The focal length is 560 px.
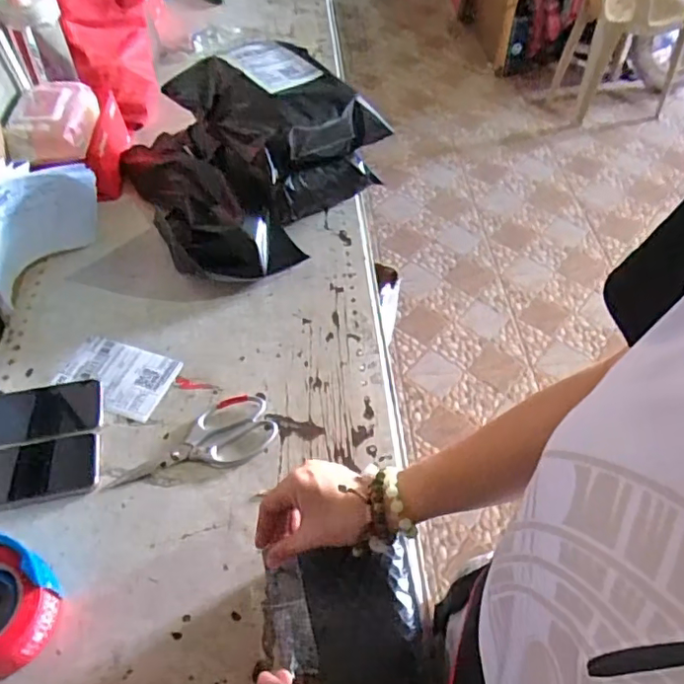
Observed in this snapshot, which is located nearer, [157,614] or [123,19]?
[157,614]

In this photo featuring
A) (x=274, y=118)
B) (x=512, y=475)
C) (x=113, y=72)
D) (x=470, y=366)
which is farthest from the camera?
(x=470, y=366)

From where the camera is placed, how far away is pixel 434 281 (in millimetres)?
2037

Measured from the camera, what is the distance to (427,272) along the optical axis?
2.060 meters

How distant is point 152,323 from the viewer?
32.04 inches

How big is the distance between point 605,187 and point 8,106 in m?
2.254

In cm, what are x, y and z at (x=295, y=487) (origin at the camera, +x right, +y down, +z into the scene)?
(-4.0, 12.5, 46.8)

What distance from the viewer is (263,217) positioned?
88.1cm

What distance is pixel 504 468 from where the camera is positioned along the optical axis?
42.1cm

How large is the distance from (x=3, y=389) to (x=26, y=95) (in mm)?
488

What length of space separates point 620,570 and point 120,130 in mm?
1119

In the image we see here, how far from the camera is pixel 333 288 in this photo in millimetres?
845

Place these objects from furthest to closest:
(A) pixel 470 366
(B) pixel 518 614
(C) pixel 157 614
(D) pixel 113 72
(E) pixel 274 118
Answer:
(A) pixel 470 366 → (D) pixel 113 72 → (E) pixel 274 118 → (C) pixel 157 614 → (B) pixel 518 614

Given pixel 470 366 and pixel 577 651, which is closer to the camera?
pixel 577 651

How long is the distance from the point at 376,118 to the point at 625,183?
1.949 metres

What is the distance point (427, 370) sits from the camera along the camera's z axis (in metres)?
1.769

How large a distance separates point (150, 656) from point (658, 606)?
507mm

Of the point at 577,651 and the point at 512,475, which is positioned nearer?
the point at 577,651

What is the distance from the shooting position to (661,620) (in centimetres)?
16.3

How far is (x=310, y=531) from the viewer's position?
1.522 ft

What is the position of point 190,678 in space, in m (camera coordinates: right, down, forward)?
(-0.146, 0.322, 0.506)

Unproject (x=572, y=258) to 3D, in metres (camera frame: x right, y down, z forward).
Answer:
(0.861, -0.306, 2.097)

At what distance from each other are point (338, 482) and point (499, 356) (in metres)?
1.444
